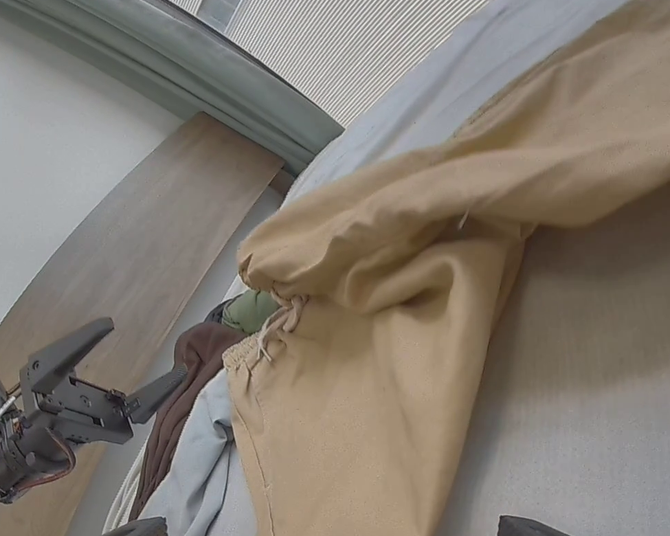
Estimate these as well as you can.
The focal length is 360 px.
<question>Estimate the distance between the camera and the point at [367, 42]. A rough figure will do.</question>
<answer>110 cm</answer>
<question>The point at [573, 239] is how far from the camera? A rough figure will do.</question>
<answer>14 cm</answer>
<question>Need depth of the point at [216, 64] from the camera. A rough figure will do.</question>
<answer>112 cm</answer>
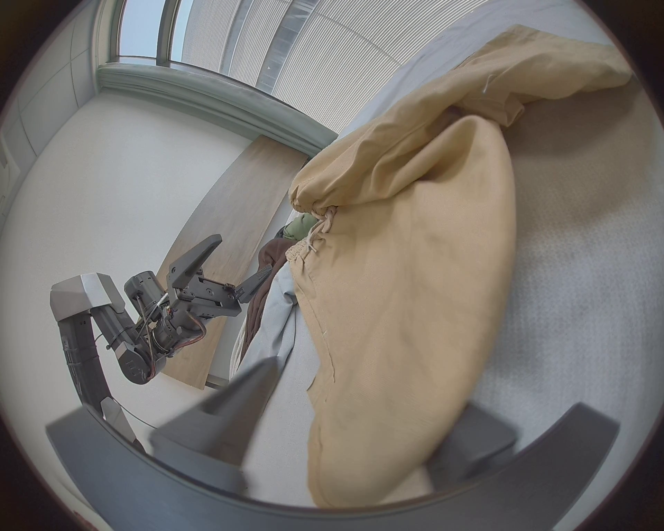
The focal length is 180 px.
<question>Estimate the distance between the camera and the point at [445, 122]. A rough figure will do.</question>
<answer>7 cm</answer>
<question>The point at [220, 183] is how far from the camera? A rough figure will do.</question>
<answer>86 cm</answer>
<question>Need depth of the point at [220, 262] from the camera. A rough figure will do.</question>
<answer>77 cm</answer>
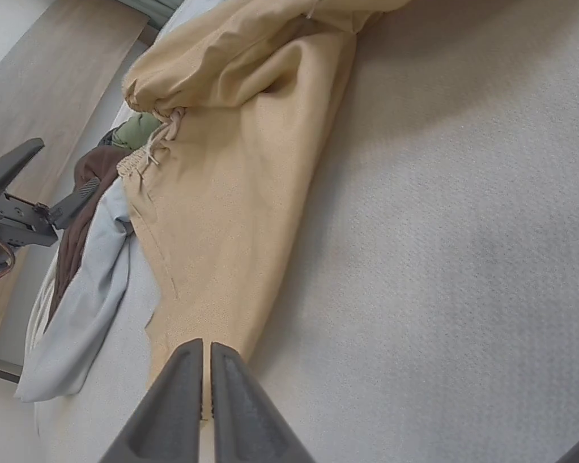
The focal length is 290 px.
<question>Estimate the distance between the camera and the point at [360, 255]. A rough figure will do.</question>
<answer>13 cm</answer>
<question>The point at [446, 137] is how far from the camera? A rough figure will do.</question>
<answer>12 cm</answer>
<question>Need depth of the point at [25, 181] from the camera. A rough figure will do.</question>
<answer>62 cm</answer>
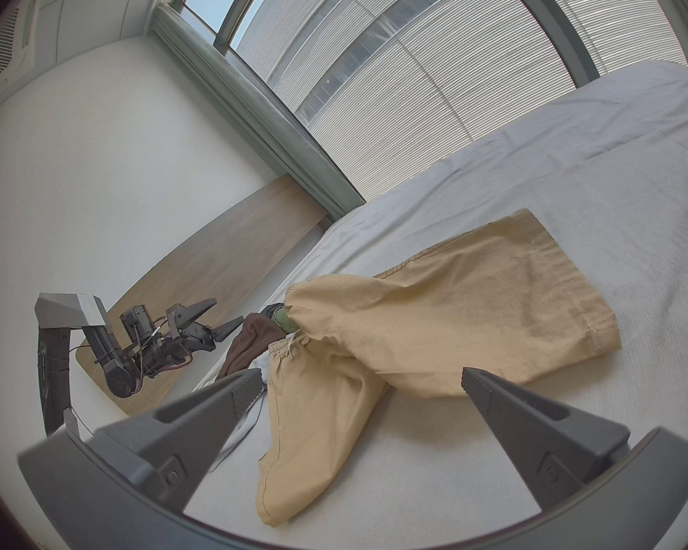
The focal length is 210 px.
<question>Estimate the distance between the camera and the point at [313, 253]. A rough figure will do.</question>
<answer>111 cm</answer>
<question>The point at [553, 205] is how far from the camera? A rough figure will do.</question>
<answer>20 cm</answer>
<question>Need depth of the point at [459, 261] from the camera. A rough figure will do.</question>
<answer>26 cm</answer>
